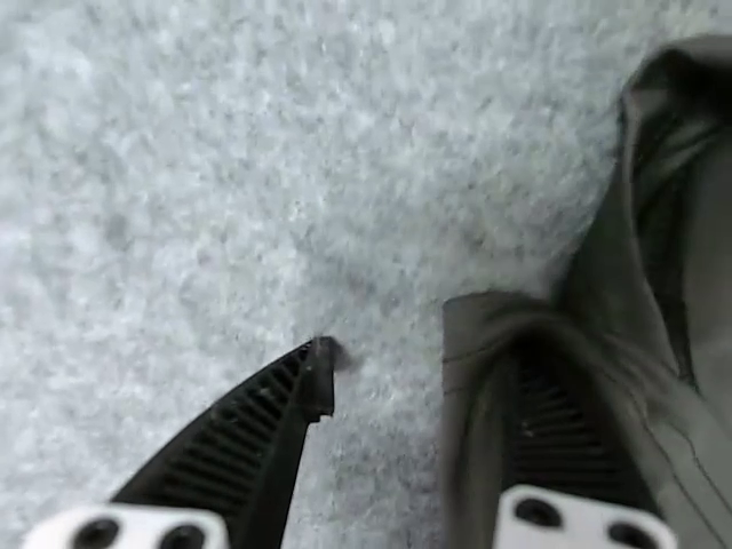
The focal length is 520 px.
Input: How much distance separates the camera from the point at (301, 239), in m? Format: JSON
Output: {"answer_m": 0.108}
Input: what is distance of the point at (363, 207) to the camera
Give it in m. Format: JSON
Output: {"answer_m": 0.106}
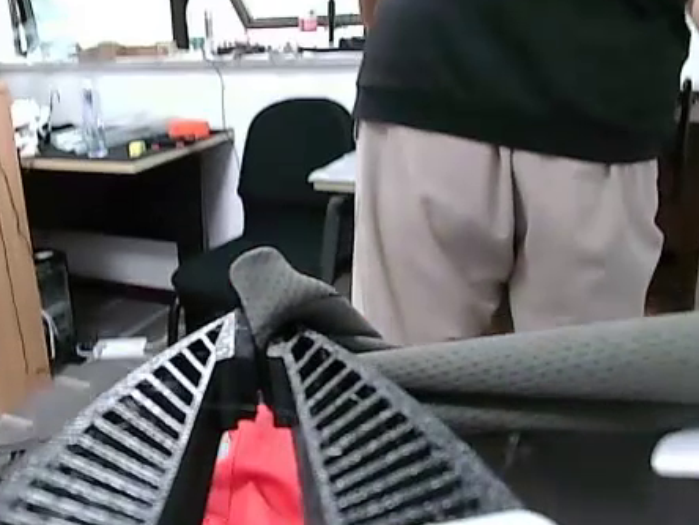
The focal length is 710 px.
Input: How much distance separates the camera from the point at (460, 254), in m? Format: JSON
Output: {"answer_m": 0.803}
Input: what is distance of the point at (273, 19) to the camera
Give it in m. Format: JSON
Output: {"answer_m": 2.690}
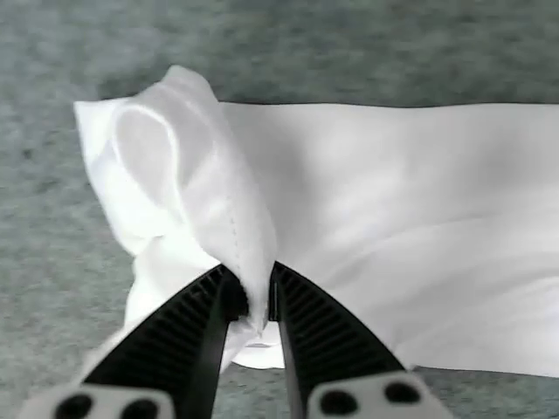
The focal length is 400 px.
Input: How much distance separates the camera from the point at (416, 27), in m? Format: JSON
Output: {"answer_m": 0.135}
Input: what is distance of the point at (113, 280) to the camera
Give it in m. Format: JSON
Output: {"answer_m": 0.188}
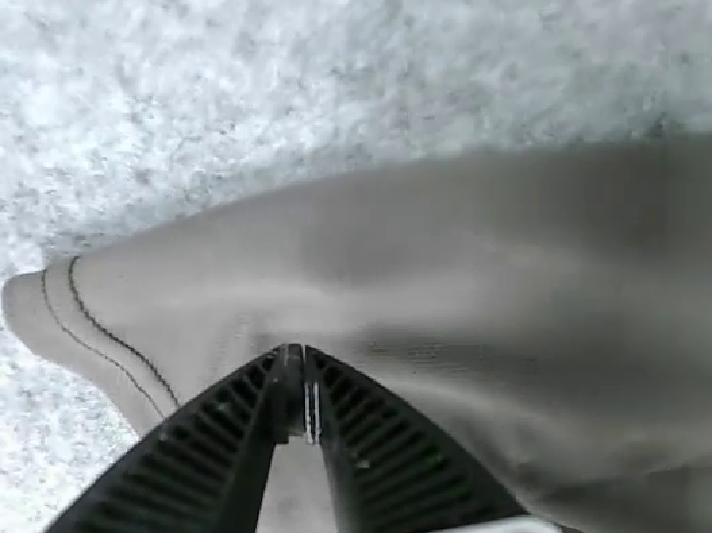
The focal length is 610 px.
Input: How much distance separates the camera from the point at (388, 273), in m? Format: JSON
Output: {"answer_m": 0.146}
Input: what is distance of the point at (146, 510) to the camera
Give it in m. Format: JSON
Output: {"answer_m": 0.084}
